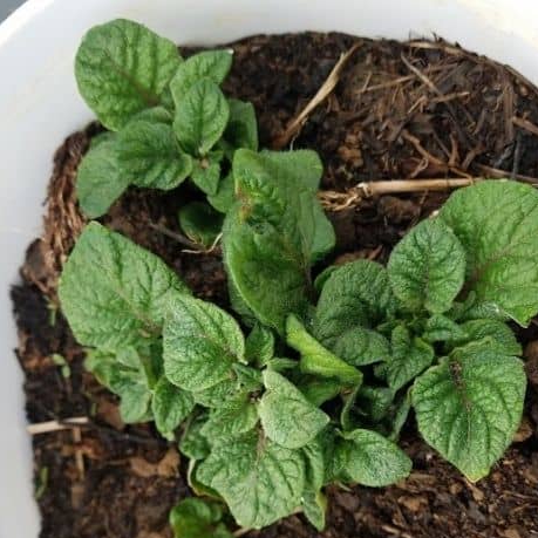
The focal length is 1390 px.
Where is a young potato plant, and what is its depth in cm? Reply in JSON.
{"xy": [298, 326], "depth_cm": 50.7}
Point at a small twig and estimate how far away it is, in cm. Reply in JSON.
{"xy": [388, 190], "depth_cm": 56.5}
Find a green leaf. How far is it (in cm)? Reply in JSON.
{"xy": [511, 245], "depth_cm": 51.3}
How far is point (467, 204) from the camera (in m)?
0.516
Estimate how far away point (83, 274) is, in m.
0.539
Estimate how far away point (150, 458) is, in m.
0.617
